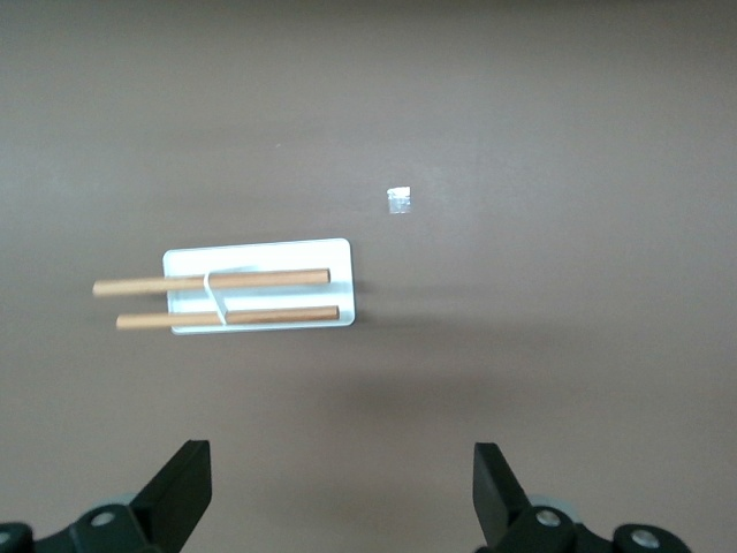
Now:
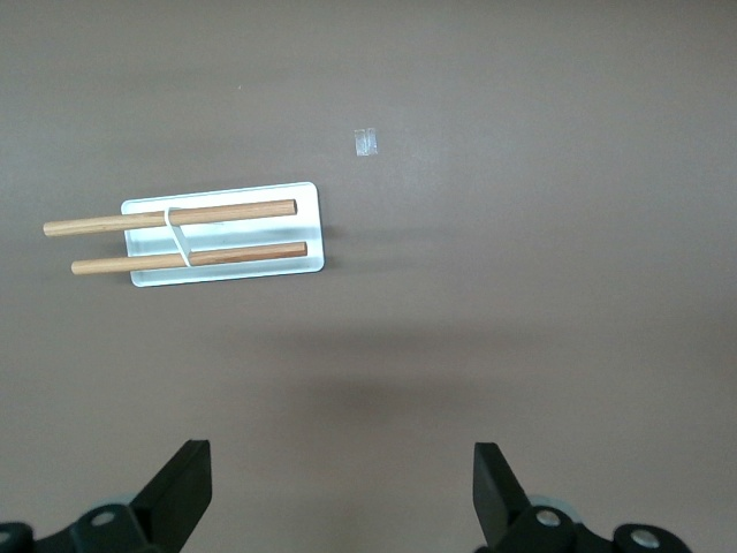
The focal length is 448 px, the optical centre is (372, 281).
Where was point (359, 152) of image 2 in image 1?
[393, 210]
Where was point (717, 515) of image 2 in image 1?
out of view
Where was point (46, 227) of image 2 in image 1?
[96, 286]
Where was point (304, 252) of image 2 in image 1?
[336, 316]
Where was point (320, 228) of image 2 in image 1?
[352, 283]
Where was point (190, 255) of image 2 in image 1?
[227, 314]
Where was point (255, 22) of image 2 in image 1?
[294, 83]
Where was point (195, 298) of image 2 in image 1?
[229, 346]
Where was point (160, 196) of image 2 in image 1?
[200, 247]
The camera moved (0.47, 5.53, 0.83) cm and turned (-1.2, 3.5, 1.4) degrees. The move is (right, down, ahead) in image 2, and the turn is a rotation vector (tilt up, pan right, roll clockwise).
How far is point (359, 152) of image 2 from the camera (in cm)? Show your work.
In image 1: (393, 210)
Lens distortion: small
Without the rotation = (393, 210) rotated by (1.2, -3.5, -1.4) degrees = (364, 200)
Parallax in y = 200 - 152 = 48 px
Pixels from centre = 200 - 281 = -81 px
Depth = (focal length × move down - pixels from centre × move ahead) / parallax = (448 × 5.53 - (-81) × 0.83) / 48 = (2477.44 - (-67.23)) / 48 = 2544.67 / 48 = 53.0 cm
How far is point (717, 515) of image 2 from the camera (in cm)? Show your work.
In image 1: out of view, so can't triangulate
Depth ≈ 54.7 cm
